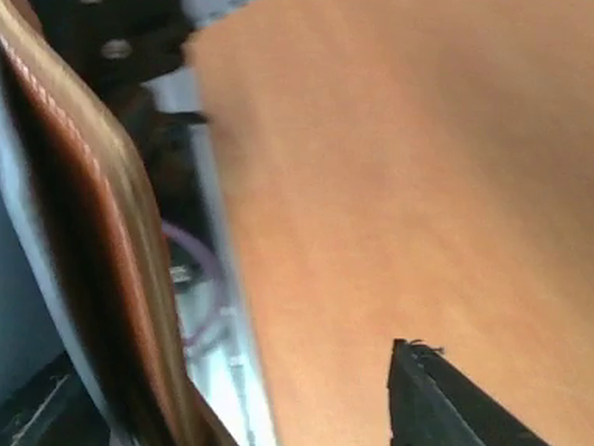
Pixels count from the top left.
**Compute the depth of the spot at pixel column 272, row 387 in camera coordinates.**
I'd say 453 mm.

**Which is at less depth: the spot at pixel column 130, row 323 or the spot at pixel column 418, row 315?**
The spot at pixel column 130, row 323 sits closer.

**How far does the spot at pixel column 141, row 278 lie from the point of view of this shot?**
Approximately 75 mm.

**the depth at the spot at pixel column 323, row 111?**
Roughly 560 mm from the viewpoint.

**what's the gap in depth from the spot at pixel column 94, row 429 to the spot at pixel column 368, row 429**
Depth difference is 321 mm.

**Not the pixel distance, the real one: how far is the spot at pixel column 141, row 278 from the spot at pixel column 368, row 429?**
I get 364 mm.

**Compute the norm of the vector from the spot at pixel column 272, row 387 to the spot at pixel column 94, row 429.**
My estimate is 372 mm.

